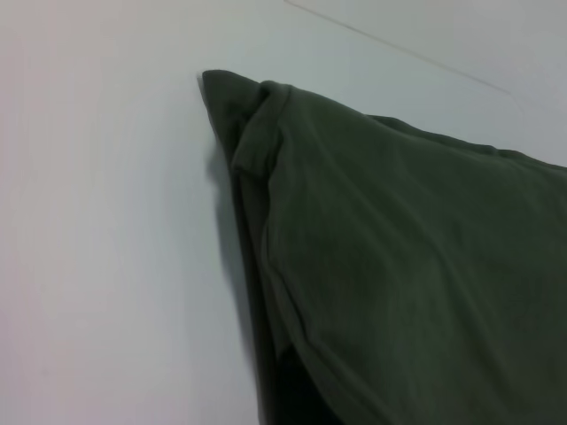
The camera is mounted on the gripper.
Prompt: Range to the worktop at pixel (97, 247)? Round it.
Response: 8 inches

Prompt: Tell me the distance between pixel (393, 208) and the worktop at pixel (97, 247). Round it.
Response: 6 inches

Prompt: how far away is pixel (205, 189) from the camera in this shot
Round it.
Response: 10 inches

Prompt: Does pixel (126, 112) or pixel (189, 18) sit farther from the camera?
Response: pixel (189, 18)

